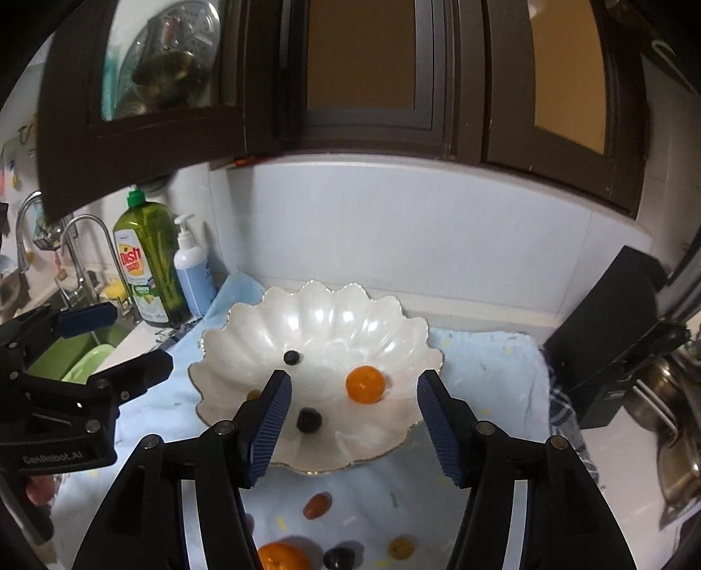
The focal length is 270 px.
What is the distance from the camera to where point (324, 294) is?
0.41 m

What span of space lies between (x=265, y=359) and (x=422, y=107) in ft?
1.58

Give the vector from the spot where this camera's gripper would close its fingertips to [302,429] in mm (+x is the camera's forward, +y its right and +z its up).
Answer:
(130, -56, -99)

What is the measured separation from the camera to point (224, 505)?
0.05 metres

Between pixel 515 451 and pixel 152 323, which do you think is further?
pixel 152 323

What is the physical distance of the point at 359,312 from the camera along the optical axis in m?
0.39

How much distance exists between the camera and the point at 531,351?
32.7 cm

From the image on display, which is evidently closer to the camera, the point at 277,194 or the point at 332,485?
the point at 332,485

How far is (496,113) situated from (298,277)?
409 millimetres

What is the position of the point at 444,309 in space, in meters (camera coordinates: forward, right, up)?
(0.400, 0.138, -0.013)

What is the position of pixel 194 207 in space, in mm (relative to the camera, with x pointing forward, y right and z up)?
(390, -278, 164)

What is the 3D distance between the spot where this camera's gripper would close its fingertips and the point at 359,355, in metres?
0.24

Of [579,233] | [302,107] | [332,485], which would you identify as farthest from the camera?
[302,107]

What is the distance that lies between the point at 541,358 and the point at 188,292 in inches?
22.48

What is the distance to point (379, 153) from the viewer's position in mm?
369

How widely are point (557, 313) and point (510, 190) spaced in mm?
233

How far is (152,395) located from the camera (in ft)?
0.93

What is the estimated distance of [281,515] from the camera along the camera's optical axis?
190 mm

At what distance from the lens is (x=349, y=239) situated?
0.38m

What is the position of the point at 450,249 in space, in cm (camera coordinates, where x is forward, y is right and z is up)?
(35.6, 13.4, 7.3)

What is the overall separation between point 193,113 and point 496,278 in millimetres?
461

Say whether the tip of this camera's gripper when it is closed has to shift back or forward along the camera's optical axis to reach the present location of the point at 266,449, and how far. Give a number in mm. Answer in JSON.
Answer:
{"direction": "back", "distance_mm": 48}

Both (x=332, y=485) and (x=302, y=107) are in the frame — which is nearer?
(x=332, y=485)

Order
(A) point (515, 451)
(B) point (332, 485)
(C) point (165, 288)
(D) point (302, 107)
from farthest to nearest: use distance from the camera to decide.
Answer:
(D) point (302, 107) > (C) point (165, 288) > (B) point (332, 485) > (A) point (515, 451)

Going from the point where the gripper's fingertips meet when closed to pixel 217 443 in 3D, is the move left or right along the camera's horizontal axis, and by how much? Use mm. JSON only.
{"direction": "left", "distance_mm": 43}

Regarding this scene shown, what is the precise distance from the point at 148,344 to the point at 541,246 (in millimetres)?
661

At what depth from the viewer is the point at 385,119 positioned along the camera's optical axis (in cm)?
39.7
